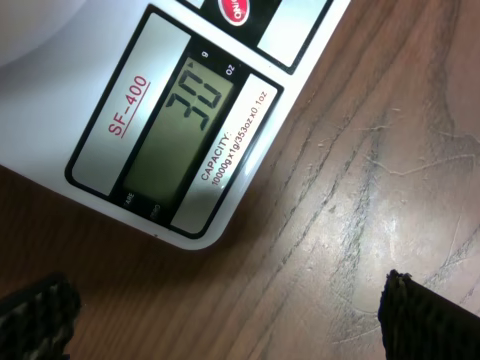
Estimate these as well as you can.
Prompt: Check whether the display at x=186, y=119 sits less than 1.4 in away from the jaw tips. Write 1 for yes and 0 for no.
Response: 0

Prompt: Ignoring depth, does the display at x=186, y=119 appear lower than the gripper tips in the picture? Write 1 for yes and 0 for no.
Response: 0

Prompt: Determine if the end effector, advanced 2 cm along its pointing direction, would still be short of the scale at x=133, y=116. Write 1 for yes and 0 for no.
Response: 1

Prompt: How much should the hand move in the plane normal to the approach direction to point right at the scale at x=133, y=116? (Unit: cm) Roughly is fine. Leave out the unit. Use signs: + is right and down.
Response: [-3, -4]

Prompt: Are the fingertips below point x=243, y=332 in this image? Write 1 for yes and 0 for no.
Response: 0

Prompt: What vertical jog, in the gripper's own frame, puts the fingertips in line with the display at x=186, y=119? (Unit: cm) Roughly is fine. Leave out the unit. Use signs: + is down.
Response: -4

